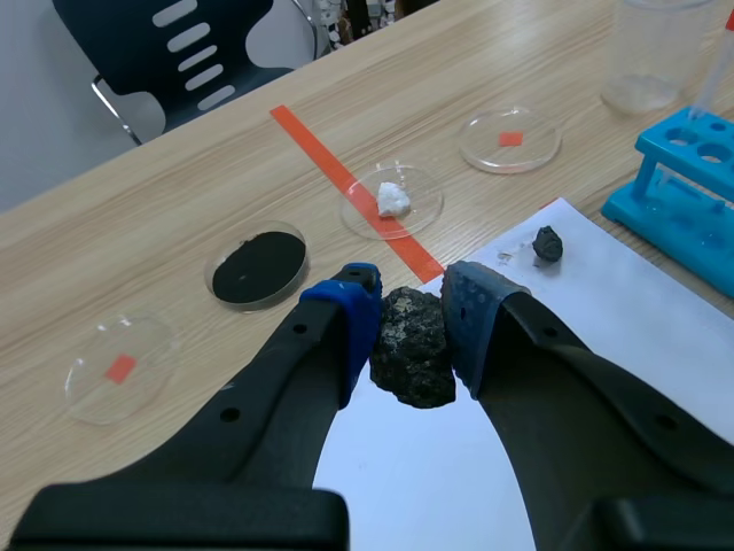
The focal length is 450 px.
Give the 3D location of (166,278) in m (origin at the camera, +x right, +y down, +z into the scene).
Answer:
(-0.182, -0.005, 0.400)

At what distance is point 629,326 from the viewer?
29.1cm

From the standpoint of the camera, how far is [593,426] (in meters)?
0.08

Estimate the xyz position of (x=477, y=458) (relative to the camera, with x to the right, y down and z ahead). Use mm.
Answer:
(62, 102, 262)

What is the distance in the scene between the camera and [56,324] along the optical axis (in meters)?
0.39

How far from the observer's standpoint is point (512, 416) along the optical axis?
0.11m

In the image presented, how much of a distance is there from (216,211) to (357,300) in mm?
364

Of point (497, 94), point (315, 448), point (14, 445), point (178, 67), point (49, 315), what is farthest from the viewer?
point (178, 67)

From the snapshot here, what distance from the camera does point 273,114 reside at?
529mm

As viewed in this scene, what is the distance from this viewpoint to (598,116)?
0.42m

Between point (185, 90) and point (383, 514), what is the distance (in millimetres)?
1157

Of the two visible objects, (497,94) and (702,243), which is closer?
(702,243)

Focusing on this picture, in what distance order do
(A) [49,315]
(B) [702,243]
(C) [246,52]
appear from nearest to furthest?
(B) [702,243] → (A) [49,315] → (C) [246,52]

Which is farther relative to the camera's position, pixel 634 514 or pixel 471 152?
pixel 471 152

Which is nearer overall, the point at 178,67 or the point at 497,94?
the point at 497,94

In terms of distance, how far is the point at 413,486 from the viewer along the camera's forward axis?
26.0 centimetres

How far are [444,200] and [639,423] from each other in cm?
33.5

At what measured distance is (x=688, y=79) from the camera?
423mm

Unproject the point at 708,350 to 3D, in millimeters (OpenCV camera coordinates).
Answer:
(206, 41, 273)

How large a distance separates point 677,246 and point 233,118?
1.555ft

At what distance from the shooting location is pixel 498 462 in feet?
0.85

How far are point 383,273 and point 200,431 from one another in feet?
0.94

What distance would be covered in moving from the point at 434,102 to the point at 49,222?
43.5 centimetres
